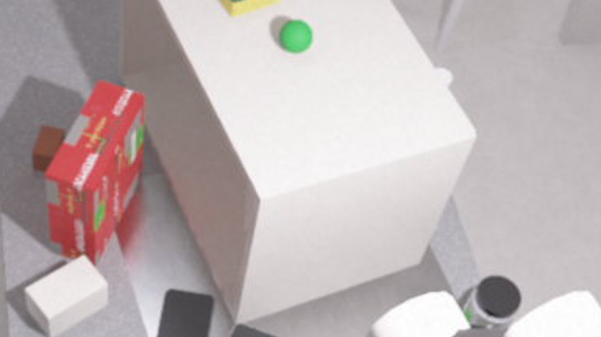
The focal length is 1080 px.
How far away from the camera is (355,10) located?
1427 mm

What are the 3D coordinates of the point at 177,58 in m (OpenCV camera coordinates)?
(-0.193, -0.172, 1.698)

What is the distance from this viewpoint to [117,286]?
1.473m

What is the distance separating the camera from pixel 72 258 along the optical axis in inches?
58.39

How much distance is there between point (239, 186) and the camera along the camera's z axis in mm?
1584

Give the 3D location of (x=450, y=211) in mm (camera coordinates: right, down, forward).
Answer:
(228, 65, 1632)

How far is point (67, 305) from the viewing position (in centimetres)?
138.2

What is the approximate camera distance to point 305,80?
52.77 inches

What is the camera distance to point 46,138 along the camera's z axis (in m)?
1.552

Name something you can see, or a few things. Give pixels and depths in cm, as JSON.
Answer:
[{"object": "ball", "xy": [295, 36], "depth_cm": 133.2}, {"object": "block", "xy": [47, 147], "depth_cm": 154.3}, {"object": "box", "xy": [96, 172], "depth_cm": 135.4}]

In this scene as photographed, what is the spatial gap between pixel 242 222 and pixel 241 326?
0.545 ft

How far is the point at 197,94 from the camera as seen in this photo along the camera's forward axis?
167.6cm
